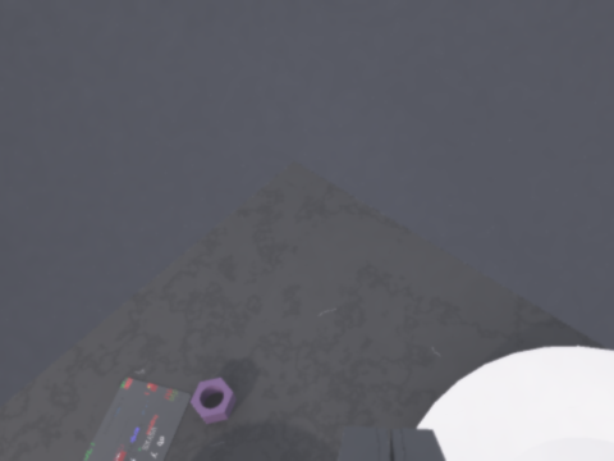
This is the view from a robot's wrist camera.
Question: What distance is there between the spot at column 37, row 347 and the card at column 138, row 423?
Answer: 1.12m

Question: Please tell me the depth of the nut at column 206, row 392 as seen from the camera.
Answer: 0.41m

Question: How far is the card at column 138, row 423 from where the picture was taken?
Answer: 0.40m

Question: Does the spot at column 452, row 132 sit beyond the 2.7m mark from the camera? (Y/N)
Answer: N

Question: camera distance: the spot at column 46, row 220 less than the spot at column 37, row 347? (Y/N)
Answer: N

